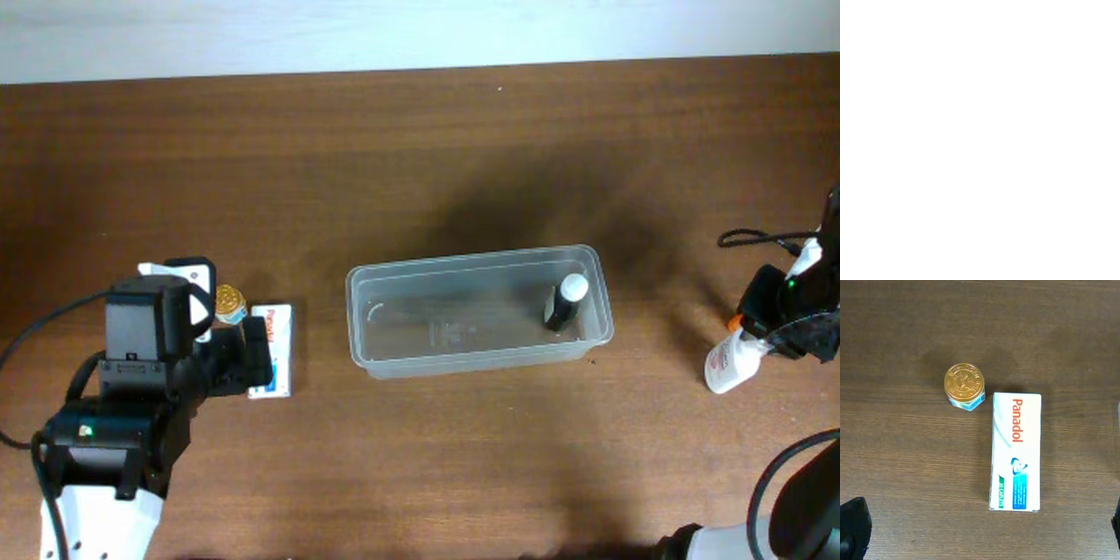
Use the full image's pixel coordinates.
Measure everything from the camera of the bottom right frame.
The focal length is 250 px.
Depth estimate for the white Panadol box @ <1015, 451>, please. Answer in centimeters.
25.8 cm

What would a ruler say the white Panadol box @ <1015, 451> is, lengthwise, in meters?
0.120 m

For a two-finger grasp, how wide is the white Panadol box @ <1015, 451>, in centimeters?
4.8 cm

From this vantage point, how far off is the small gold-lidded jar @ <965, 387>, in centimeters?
24.9 cm

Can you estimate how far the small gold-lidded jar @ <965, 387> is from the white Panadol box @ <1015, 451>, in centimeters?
8.2 cm

